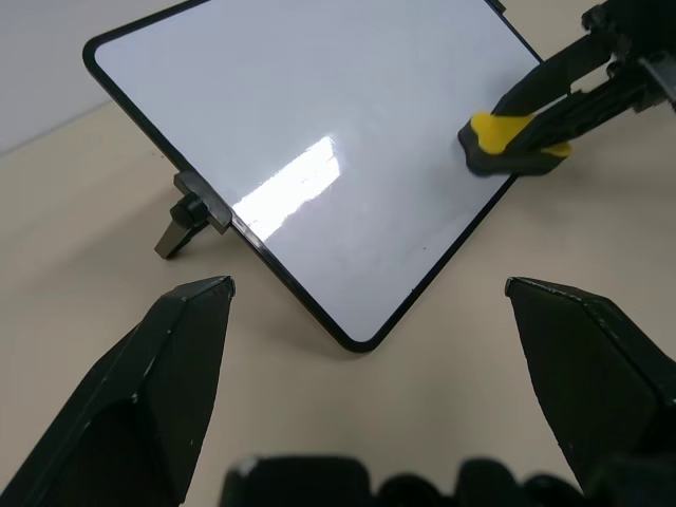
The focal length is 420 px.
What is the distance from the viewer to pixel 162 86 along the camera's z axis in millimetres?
186

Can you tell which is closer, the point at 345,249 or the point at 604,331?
the point at 604,331

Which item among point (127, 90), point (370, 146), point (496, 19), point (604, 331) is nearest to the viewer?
point (604, 331)

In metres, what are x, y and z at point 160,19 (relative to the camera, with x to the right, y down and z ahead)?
(-0.086, -0.115, 0.195)

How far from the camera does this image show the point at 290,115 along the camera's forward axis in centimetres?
21.1

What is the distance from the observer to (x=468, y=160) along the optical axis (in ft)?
0.812

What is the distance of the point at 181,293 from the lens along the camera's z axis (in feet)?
0.268

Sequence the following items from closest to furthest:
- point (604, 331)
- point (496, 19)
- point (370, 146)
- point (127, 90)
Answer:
1. point (604, 331)
2. point (127, 90)
3. point (370, 146)
4. point (496, 19)

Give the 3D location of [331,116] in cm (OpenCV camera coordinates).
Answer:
(-0.4, -7.6, 22.2)

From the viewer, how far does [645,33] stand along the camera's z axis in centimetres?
20.5

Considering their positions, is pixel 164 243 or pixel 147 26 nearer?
pixel 147 26

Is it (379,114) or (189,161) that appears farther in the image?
(379,114)

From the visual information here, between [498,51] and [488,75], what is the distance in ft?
0.092

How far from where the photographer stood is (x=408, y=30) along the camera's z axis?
26.2 centimetres

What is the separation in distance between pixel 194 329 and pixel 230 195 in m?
0.120

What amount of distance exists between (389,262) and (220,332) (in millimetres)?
130

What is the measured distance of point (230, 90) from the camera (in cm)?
20.1

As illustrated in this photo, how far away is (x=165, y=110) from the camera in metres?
0.184

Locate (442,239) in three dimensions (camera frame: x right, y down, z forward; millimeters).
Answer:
(57, -10, 229)

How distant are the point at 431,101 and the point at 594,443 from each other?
0.224 m

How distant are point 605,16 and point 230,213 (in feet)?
0.727

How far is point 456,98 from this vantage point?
0.858 ft

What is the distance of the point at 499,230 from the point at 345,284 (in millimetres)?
113
